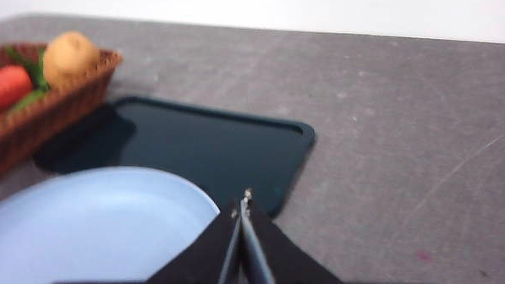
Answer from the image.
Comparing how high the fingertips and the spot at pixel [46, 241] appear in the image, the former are higher.
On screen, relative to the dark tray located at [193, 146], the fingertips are lower.
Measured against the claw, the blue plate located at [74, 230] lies left.
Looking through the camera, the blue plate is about 308 millimeters away.
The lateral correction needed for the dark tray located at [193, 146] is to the left.
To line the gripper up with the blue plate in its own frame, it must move 110 millimeters down.
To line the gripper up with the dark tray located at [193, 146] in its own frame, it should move 49 millimeters left and 81 millimeters down.
